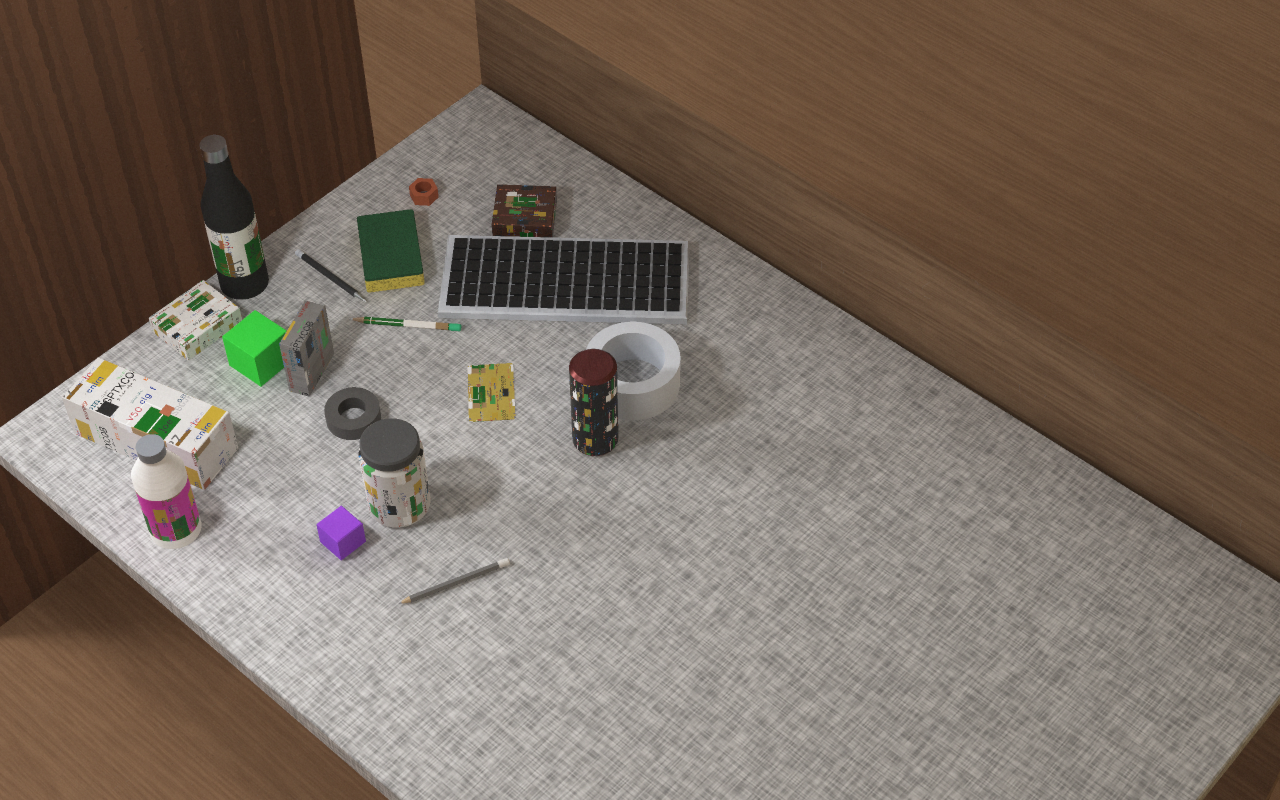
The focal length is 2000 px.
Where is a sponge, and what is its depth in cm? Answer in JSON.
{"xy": [390, 250], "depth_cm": 246.3}
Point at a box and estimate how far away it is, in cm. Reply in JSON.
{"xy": [147, 409], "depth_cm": 225.1}
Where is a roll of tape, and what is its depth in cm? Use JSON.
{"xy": [349, 402], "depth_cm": 232.9}
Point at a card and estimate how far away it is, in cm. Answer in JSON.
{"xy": [491, 392], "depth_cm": 235.1}
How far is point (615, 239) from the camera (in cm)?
249.1
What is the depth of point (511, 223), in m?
2.491
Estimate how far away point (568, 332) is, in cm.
241.2
